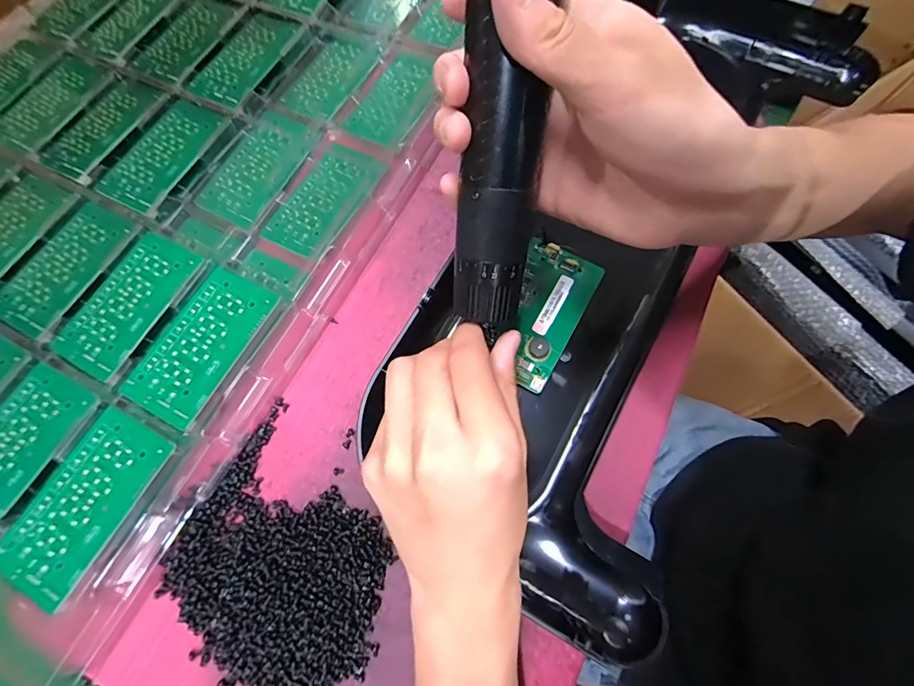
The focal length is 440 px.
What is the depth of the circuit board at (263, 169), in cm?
37.0
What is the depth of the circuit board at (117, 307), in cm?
31.4
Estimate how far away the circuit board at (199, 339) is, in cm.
30.0
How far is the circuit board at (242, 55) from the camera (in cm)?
39.8
